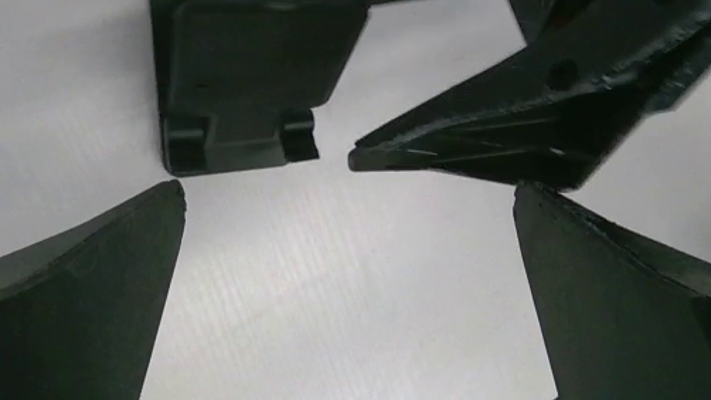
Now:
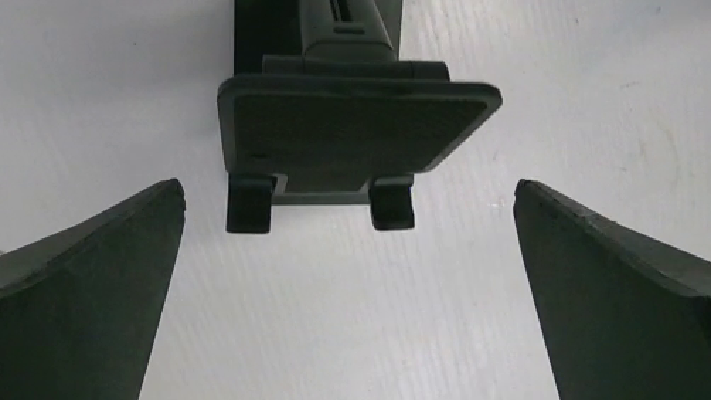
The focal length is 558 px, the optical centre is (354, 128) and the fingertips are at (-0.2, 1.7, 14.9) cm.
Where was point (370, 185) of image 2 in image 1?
[280, 130]
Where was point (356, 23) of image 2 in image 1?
out of view
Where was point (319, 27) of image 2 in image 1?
out of view
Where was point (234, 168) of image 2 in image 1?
[176, 106]
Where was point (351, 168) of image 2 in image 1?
[268, 100]
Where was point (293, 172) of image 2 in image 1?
[224, 109]
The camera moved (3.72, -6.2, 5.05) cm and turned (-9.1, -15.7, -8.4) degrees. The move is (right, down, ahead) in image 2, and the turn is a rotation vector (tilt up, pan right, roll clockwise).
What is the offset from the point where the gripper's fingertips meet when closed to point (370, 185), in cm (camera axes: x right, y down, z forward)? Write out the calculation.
In image 1: (280, 130)
Lens distortion: small
Corrected for the turn = (280, 130) rotated by (9.1, 15.7, 8.4) degrees = (441, 41)
Parallax in y = 41 − 185 = -144 px
Pixels from centre = 41 − 128 = -87 px
Depth = (focal length × move down − pixels from centre × move ahead) ÷ parallax = (558 × (-6.2) − (-87) × 5.05) ÷ (-144) = (-3459.6 − (-439.35)) ÷ (-144) = -3020.25 ÷ (-144) = 21.0 cm
Right of the camera = (x − centre x) × depth ÷ focal length = (370 − 354) × 21.0 ÷ 558 = 0.6 cm
Down from the camera = (y − centre y) × depth ÷ focal length = (185 − 128) × 21.0 ÷ 558 = 2.1 cm
From the fingertips = (right, down, depth) − fingertips = (0.6, 2.1, 21.0) − (-0.2, 1.7, 14.9) = (0.8, 0.4, 6.1) cm
Between the fingers? no
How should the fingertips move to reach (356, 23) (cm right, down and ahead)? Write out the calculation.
In image 1: out of view, so can't triangulate
Depth ≈ 16.1 cm
Right of the camera = (x − centre x) × depth ÷ focal length = (356 − 354) × 16.1 ÷ 558 = 0.1 cm
Down from the camera = (y − centre y) × depth ÷ focal length = (23 − 128) × 16.1 ÷ 558 = -3.0 cm
From the fingertips = (right, down, depth) − fingertips = (0.1, -3.0, 16.1) − (-0.2, 1.7, 14.9) = (0.3, -4.7, 1.2) cm
Between the fingers? no
